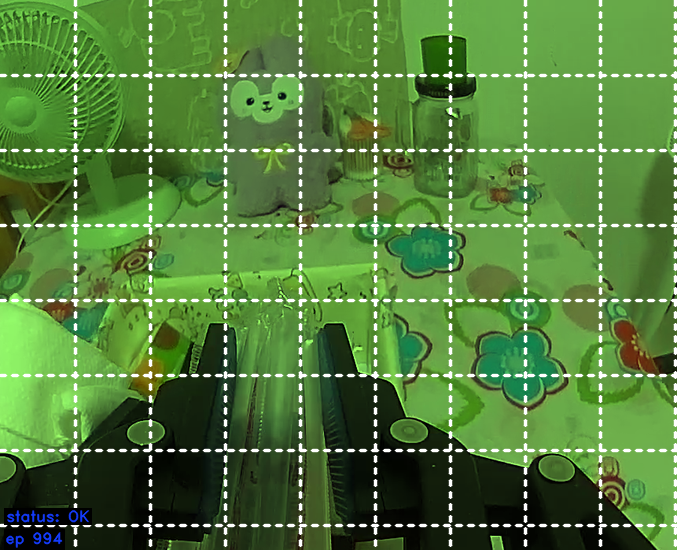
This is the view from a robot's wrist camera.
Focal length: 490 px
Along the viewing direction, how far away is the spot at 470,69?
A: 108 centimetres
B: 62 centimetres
B
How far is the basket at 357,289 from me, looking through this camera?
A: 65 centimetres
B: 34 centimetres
B
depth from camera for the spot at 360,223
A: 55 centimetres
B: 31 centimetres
A
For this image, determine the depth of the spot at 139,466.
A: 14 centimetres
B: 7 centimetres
B
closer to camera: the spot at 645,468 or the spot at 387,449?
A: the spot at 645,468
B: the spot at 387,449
B
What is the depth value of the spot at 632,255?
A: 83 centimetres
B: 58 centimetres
A
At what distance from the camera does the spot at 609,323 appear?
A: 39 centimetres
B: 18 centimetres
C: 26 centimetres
A
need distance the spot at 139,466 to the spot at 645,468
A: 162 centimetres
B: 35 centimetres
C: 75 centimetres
B
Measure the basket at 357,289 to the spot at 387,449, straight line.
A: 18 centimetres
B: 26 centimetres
B
